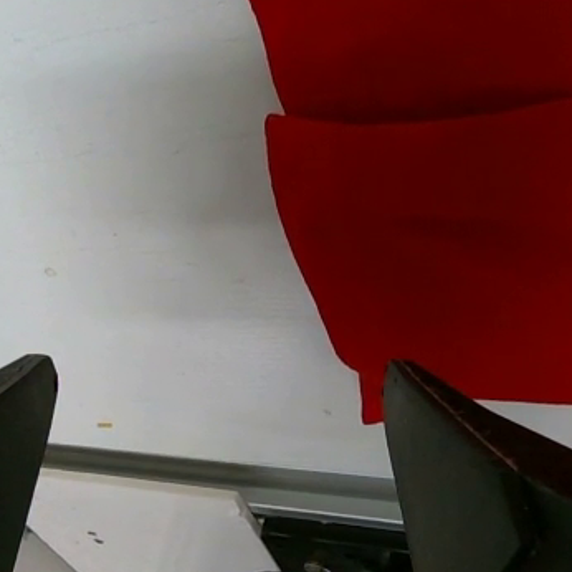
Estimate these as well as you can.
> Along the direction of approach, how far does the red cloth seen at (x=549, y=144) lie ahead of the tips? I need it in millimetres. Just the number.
40
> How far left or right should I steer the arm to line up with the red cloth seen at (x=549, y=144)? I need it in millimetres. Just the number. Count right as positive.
76
